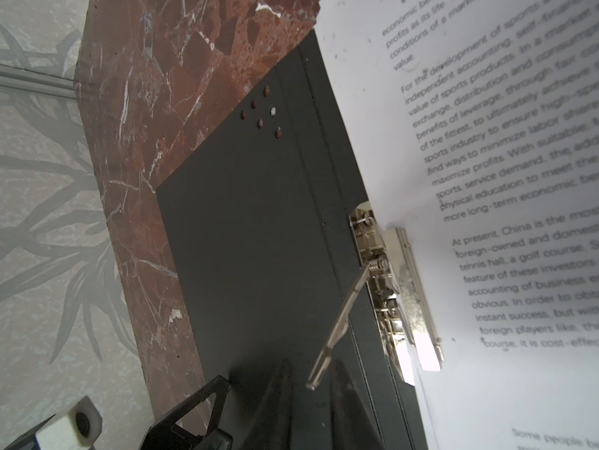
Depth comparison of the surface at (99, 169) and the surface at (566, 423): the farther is the surface at (99, 169).
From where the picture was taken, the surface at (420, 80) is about 11.7 cm away.
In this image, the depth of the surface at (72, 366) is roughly 49.0 cm.
